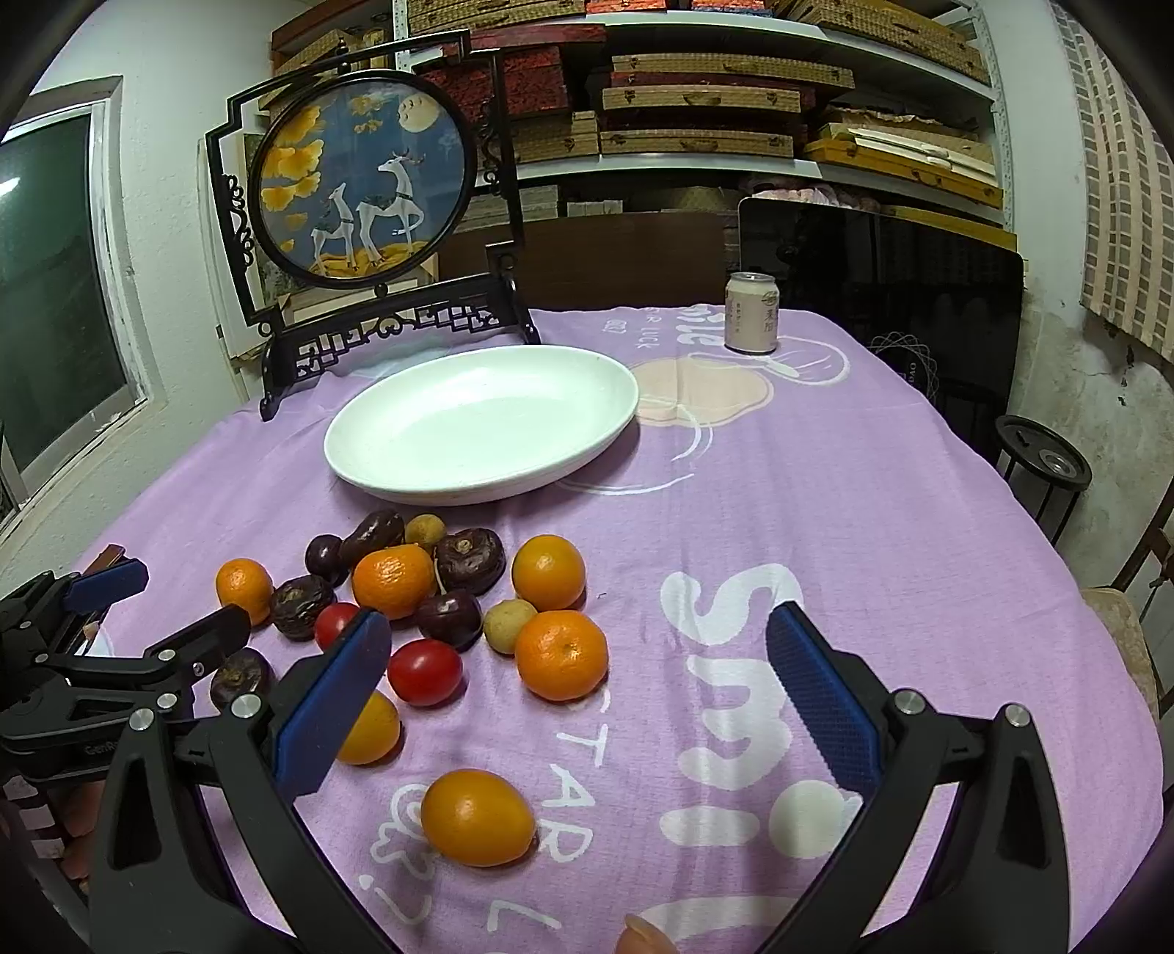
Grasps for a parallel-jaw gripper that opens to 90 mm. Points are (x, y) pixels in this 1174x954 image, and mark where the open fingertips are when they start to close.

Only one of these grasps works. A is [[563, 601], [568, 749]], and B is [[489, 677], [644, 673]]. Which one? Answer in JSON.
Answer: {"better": "B", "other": "blocked"}

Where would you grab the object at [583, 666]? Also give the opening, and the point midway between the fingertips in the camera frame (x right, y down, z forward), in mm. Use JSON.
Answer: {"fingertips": [[487, 697], [638, 632]], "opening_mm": 71, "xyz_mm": [-7, 79, 180]}

